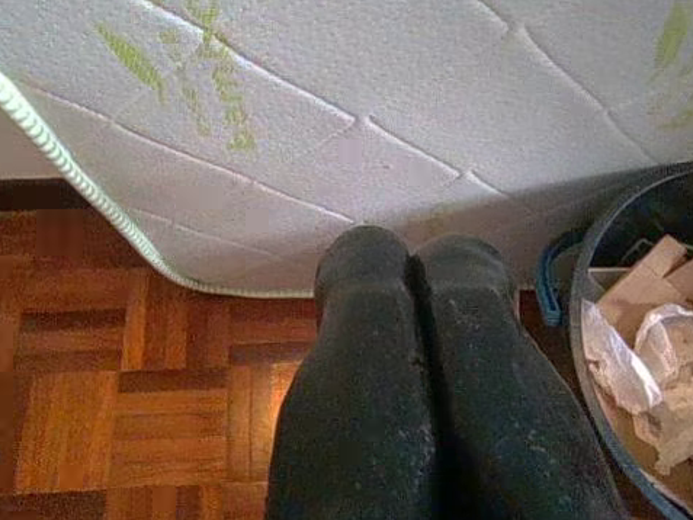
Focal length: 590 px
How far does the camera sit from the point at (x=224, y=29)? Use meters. ~0.298 m
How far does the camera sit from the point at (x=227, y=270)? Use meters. ~0.627 m
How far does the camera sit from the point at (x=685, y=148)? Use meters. ~0.423 m
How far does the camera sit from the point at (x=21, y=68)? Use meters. ~0.320 m
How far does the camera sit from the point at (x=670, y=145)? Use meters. ~0.420 m
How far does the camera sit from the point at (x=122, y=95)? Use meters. ~0.343 m
